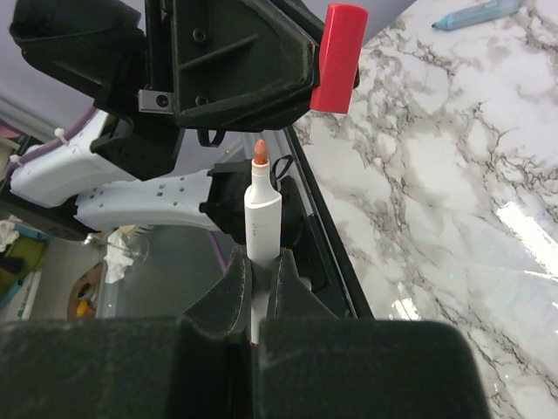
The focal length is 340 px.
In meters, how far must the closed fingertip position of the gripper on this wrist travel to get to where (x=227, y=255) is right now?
0.43

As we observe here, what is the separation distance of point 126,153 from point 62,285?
2.62 m

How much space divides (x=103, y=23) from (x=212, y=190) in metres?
0.21

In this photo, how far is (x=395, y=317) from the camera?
0.35 metres

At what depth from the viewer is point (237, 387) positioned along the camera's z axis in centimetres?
6.0

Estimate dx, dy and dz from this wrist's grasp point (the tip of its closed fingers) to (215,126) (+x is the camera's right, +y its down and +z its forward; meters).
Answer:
(-0.024, -0.059, 0.010)

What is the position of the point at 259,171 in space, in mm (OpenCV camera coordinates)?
(-7, -12, 103)

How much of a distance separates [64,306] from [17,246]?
78.5 cm

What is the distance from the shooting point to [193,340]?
0.04m

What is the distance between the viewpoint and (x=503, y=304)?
297 mm

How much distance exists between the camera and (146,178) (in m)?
0.32

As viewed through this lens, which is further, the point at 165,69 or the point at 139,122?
the point at 139,122

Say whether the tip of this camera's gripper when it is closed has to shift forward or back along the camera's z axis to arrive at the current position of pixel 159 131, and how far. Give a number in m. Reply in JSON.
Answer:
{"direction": "forward", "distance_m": 0.129}

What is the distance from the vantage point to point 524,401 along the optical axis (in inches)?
10.36

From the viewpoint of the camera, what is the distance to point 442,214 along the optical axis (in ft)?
1.20

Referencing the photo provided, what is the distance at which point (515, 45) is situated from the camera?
392mm

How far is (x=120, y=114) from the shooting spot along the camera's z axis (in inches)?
10.14

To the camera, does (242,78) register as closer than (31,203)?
Yes

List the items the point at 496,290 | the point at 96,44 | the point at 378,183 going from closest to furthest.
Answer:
the point at 96,44 → the point at 496,290 → the point at 378,183

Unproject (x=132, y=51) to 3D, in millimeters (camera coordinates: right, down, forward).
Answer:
(-96, -104, 220)

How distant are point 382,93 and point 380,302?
0.983 feet

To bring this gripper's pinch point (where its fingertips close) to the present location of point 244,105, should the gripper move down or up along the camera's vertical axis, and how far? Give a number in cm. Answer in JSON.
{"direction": "up", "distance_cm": 6.0}

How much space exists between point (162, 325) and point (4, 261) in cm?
214.7

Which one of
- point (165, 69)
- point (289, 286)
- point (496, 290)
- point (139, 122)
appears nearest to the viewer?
point (289, 286)

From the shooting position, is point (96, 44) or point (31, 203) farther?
point (31, 203)

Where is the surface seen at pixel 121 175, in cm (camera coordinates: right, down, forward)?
(-15.6, -3.5, 33.2)

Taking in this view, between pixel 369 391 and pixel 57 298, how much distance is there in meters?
2.85
